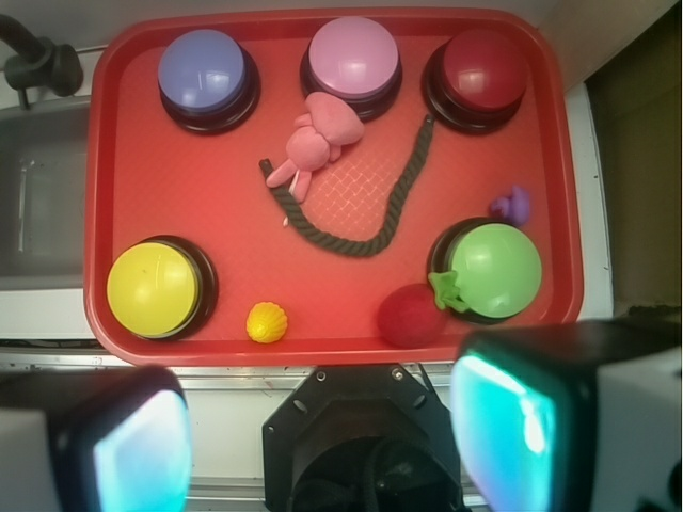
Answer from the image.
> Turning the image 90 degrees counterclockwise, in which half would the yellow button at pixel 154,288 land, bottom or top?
bottom
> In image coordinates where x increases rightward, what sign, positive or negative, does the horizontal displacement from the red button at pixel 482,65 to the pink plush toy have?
negative
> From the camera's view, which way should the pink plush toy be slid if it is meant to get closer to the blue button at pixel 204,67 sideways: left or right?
left
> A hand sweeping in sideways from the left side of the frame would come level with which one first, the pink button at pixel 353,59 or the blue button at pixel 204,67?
the blue button
